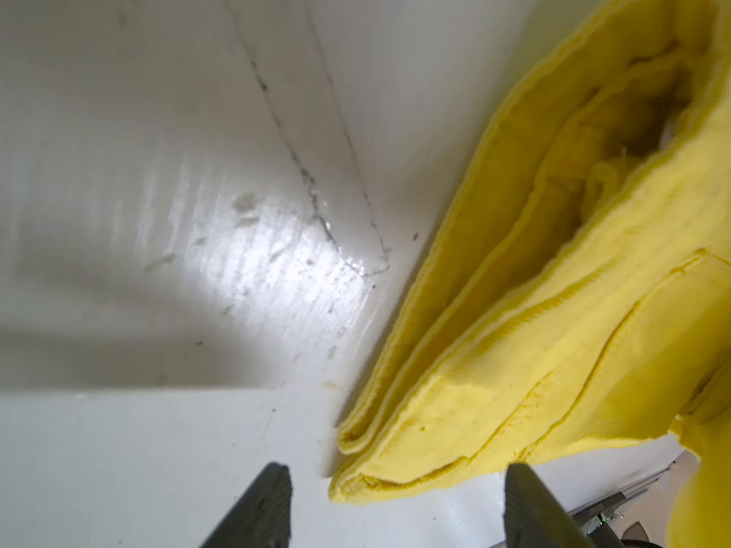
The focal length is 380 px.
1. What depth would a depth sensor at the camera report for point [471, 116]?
3.3 inches
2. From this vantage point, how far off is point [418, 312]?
4.1 inches
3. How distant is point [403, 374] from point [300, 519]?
3.7 inches
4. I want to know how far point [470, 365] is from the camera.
4.1 inches
